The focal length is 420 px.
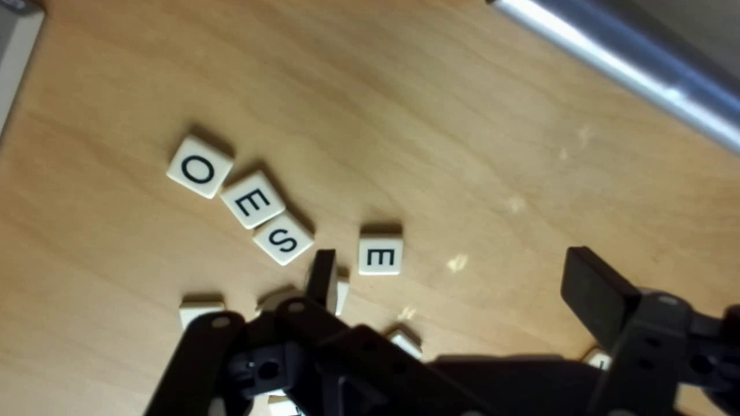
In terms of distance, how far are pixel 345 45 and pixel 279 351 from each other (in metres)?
0.100

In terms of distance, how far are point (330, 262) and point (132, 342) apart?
11.6 cm

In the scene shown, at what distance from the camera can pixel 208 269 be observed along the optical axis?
7.03 inches

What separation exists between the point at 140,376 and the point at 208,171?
116 mm

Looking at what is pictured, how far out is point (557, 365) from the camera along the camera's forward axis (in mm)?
94

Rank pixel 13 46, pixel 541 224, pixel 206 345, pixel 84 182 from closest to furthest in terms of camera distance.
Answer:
pixel 206 345 → pixel 13 46 → pixel 84 182 → pixel 541 224

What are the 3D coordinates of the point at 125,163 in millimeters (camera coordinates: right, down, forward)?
(-91, -18, 156)

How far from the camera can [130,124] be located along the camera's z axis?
15.0 cm

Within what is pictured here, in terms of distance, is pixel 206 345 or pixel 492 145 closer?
pixel 206 345

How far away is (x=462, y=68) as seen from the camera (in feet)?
0.490

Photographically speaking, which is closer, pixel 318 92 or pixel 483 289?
pixel 318 92

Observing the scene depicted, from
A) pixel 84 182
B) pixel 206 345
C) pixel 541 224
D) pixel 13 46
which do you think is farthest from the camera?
pixel 541 224

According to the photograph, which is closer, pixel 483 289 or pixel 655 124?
pixel 655 124

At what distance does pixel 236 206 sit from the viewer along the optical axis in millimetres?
162

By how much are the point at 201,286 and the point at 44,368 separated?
0.089m

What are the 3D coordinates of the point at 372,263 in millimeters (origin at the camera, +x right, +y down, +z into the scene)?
(0, 22, 180)

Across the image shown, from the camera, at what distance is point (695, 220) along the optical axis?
0.184 metres

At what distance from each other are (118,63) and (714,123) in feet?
0.662

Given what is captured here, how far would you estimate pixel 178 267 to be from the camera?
177mm

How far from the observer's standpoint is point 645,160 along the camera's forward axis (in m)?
0.170

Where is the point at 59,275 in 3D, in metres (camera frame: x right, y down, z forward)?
(-0.129, 0.026, 0.175)

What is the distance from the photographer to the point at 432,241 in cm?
18.0

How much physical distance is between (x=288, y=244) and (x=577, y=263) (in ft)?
0.355
